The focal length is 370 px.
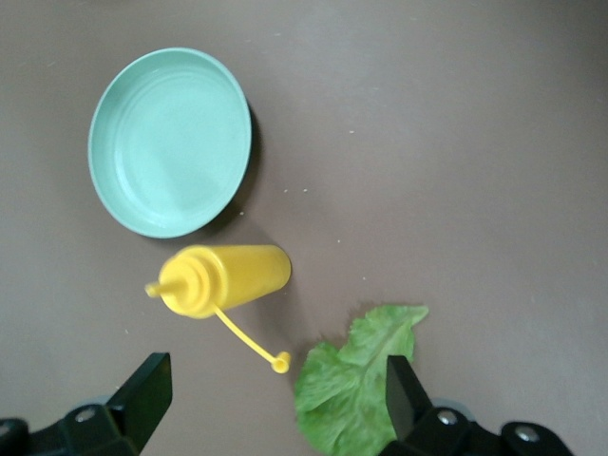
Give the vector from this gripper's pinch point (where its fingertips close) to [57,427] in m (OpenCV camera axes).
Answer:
(-0.059, -0.005, -0.062)

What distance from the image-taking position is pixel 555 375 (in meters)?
0.30

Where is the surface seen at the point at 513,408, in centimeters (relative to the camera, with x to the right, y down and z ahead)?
(17.8, 15.3, 31.2)

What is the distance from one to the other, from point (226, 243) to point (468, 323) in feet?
0.81

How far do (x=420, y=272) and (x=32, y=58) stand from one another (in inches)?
21.36

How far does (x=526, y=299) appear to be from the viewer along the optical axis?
1.021 feet

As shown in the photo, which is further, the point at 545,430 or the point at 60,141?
the point at 60,141

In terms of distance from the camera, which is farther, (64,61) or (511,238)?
(64,61)

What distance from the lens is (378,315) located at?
0.34m

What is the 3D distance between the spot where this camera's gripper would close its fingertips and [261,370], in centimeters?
23.1

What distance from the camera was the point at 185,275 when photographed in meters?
0.23

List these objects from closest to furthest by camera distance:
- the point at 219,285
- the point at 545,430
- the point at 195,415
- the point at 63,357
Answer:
the point at 545,430
the point at 219,285
the point at 195,415
the point at 63,357

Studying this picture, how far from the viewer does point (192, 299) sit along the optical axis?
227mm

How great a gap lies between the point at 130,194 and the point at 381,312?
300 mm

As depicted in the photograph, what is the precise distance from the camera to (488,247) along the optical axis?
1.050ft

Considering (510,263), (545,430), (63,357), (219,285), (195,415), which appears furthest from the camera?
(63,357)

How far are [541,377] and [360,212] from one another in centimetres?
20.9

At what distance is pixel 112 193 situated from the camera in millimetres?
409

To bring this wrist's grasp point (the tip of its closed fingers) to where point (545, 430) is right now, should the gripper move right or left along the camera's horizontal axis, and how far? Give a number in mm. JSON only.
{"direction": "right", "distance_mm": 74}

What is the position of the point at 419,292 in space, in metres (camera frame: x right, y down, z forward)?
(0.103, 0.057, 0.336)

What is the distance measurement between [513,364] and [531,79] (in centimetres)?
24.6

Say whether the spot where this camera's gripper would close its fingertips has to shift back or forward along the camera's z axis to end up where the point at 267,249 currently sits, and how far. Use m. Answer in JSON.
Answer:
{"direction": "forward", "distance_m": 0.172}

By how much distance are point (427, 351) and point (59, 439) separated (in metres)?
0.30

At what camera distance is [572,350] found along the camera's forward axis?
0.989 feet

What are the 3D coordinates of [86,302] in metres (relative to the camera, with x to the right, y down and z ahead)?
(-0.265, 0.088, 0.440)

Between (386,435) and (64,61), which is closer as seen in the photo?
(386,435)

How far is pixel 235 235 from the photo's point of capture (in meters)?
0.39
